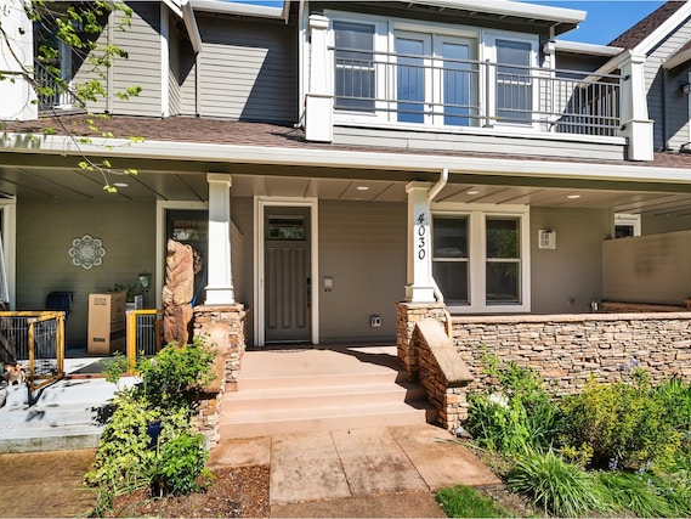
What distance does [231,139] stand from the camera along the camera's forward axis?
199 inches

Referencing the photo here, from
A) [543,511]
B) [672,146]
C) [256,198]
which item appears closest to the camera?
[543,511]

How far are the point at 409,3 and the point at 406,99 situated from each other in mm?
1651

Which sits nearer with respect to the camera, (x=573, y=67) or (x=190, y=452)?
(x=190, y=452)

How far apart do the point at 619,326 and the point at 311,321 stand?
485 cm

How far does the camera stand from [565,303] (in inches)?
317

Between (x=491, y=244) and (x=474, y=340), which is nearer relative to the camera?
(x=474, y=340)

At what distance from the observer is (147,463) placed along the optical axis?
11.5 ft

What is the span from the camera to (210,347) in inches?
169

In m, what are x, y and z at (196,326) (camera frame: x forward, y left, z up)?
(4.74, 1.83, -0.82)

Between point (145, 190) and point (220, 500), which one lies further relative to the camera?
point (145, 190)

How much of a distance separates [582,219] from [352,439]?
22.5ft

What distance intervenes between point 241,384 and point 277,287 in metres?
2.48

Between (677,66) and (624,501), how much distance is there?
920cm

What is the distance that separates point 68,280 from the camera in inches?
258

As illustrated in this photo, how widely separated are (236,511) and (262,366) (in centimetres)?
243

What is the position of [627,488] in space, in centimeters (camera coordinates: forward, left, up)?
(343, -250, -203)

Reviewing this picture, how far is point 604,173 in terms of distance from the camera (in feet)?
18.2

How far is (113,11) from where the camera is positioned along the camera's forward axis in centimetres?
610

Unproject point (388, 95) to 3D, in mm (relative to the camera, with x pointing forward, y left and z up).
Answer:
(6202, -682, 2631)

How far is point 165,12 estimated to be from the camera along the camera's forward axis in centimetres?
635

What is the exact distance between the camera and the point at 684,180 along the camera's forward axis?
5757 mm

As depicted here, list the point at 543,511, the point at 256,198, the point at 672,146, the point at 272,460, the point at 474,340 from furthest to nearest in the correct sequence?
the point at 672,146 → the point at 256,198 → the point at 474,340 → the point at 272,460 → the point at 543,511
